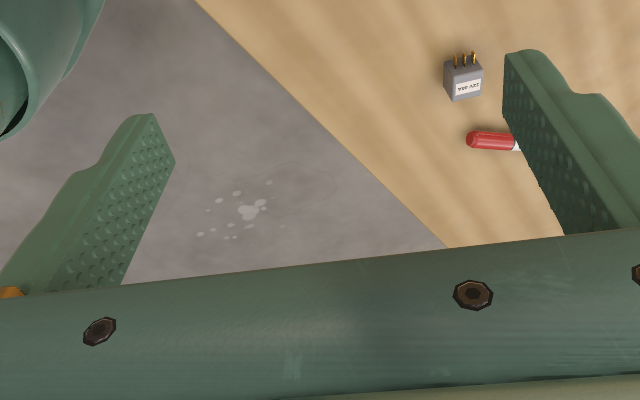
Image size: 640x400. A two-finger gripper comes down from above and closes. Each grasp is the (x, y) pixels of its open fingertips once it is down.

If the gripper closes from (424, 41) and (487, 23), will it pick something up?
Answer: No

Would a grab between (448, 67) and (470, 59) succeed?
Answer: No

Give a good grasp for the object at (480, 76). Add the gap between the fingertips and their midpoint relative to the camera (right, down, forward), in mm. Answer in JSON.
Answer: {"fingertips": [[432, 75], [487, 61]], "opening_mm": 51, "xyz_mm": [125, -117, 428]}

